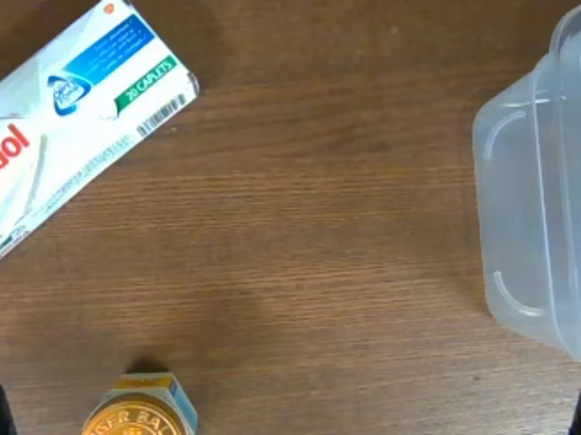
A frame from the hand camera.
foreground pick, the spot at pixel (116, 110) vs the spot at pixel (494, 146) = the spot at pixel (116, 110)
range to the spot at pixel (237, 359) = 10.4 inches
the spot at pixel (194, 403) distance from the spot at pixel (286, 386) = 1.7 inches
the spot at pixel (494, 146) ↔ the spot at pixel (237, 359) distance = 6.2 inches
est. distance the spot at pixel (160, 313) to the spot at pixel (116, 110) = 3.6 inches
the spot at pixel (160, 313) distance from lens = 10.3 inches
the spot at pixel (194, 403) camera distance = 10.3 inches
